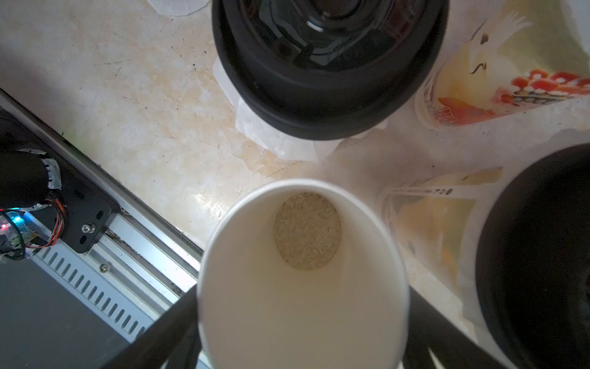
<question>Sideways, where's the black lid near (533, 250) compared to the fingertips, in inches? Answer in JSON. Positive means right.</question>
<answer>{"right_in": 3.1}</answer>
